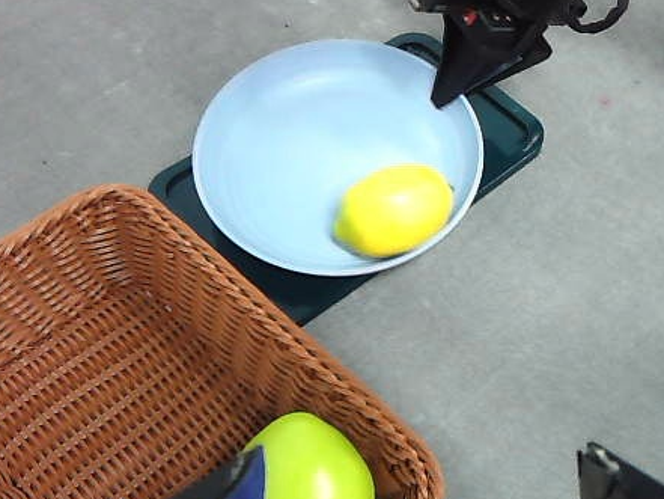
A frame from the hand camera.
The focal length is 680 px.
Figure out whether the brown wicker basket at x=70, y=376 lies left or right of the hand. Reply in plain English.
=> Relative to the gripper, the brown wicker basket at x=70, y=376 is on the left.
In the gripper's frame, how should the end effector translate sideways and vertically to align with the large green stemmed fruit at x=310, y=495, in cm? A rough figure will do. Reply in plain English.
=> To line the gripper up with the large green stemmed fruit at x=310, y=495 in its own frame, it should move 5 centimeters to the left and 11 centimeters down.
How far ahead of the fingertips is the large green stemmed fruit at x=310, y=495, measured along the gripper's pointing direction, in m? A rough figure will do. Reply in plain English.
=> Along the tool axis, the large green stemmed fruit at x=310, y=495 sits beyond the tool tip by 0.15 meters.
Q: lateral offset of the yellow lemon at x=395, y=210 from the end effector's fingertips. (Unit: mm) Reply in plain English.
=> The lateral shift required before the jaws line up with the yellow lemon at x=395, y=210 is 19 millimeters to the left.
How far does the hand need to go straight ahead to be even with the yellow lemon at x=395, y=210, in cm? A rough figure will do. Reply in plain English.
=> Along the tool axis, the yellow lemon at x=395, y=210 sits beyond the tool tip by 31 centimeters.
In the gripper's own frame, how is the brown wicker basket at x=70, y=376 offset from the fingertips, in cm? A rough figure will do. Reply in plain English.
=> In gripper coordinates, the offset from the fingertips to the brown wicker basket at x=70, y=376 is 22 centimeters to the left, 10 centimeters down and 27 centimeters forward.
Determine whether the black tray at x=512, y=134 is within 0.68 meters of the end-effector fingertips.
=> yes
